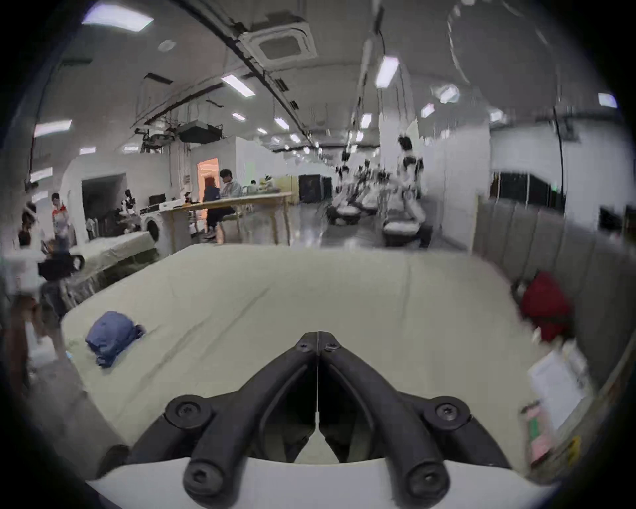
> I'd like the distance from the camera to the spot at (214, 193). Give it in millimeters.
2349 millimeters.
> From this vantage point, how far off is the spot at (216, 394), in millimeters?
261 millimeters.
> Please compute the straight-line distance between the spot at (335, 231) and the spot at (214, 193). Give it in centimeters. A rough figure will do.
220 centimeters.
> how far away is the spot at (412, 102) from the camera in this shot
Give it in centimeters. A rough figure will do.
405 centimeters.
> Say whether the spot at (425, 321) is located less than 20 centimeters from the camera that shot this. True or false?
False.
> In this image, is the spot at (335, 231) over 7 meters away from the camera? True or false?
False.
